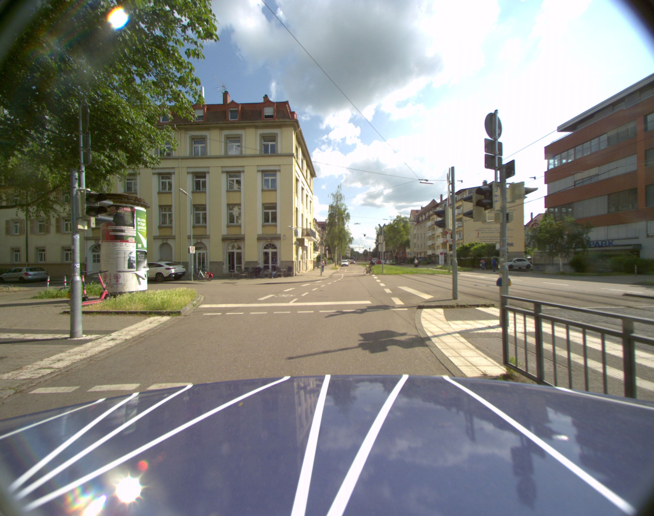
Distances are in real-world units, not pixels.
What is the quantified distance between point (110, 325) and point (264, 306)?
422 centimetres

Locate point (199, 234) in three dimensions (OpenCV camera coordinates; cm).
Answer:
(-1301, -266, 2328)

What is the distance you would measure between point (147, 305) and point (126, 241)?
3459mm

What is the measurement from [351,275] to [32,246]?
35.2 metres

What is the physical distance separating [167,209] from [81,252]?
10.4 m

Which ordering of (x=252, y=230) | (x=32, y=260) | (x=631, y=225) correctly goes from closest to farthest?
(x=252, y=230), (x=32, y=260), (x=631, y=225)

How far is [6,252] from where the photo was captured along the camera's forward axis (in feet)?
84.7

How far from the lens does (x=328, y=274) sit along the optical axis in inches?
1081

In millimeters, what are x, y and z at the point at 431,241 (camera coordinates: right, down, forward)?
(29973, -5642, 66729)

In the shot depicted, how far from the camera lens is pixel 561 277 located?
806 inches

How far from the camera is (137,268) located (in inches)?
370

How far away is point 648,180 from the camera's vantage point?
1072 inches

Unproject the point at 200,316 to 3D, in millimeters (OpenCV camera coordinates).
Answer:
(-3992, 1754, 7162)

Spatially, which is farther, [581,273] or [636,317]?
[581,273]

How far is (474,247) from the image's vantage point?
36.4 metres

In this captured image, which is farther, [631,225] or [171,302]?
[631,225]

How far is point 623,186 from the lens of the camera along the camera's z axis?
1157 inches

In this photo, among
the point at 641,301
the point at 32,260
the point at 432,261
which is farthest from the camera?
the point at 432,261

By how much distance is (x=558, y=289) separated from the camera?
11961 millimetres

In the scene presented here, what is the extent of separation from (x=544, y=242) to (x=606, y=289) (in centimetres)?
1270

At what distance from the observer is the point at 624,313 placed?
6.79m

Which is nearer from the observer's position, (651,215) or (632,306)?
(632,306)

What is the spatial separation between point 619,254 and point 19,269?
65.2 metres
